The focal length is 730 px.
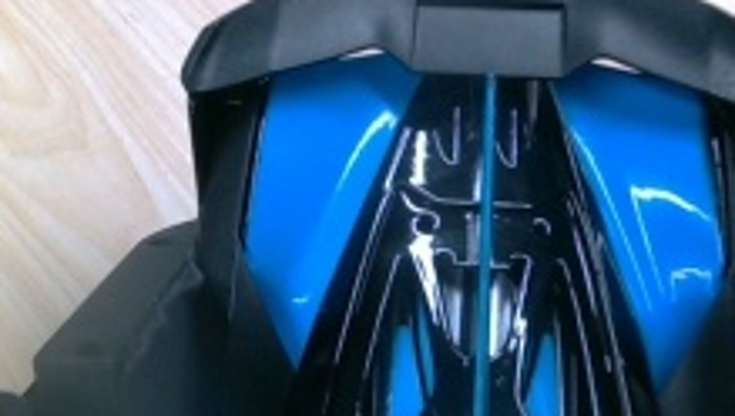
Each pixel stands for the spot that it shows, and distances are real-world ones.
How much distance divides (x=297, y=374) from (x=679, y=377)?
0.125 ft

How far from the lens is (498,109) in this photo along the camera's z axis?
77mm

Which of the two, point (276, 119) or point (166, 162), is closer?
point (276, 119)

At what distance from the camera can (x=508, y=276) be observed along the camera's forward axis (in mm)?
74

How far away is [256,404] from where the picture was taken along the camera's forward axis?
0.075m

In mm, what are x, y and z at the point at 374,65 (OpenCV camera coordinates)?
(1, -15, 79)

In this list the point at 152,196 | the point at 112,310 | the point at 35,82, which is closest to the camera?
the point at 112,310

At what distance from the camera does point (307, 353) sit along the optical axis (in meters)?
0.074

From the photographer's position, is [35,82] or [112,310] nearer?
[112,310]

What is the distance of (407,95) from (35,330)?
19.5 cm

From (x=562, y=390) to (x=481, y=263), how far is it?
0.049 ft

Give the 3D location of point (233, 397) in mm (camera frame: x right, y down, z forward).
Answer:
(-14, 19, 75)

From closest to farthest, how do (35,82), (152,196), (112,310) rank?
(112,310), (152,196), (35,82)

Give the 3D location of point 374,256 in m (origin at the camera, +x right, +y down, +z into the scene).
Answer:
(0.001, 0.005, 0.075)

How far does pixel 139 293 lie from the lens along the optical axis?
0.245ft

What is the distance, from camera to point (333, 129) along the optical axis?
78mm

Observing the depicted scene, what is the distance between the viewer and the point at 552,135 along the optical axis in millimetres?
76

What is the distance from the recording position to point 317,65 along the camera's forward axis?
0.262ft

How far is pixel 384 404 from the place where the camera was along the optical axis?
72 mm

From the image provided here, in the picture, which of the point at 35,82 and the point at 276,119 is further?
the point at 35,82

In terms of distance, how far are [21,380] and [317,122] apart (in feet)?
0.611
